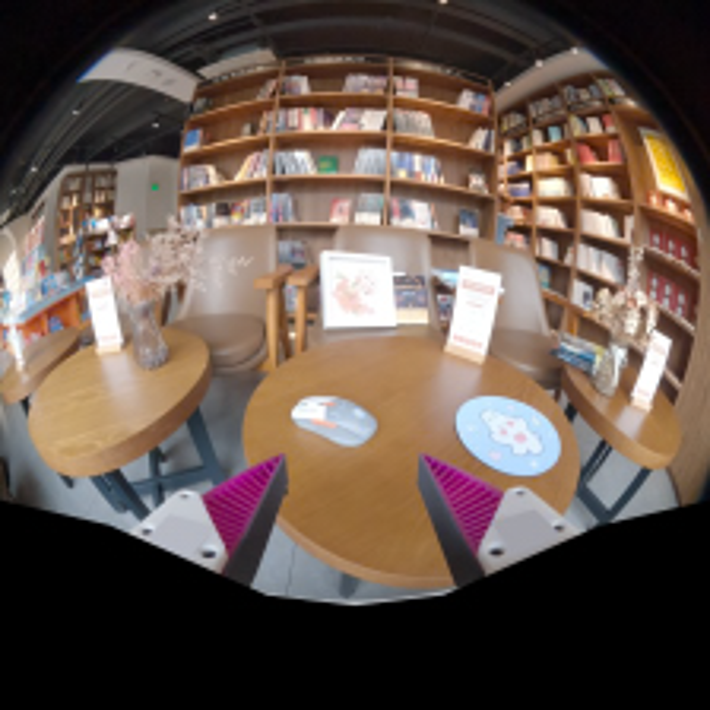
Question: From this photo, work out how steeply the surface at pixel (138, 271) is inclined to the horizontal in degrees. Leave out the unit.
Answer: 66

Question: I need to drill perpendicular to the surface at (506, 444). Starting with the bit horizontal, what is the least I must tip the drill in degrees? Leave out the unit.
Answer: 89

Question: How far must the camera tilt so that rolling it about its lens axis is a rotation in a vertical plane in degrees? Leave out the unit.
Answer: 27

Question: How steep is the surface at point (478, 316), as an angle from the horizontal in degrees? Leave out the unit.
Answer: 90

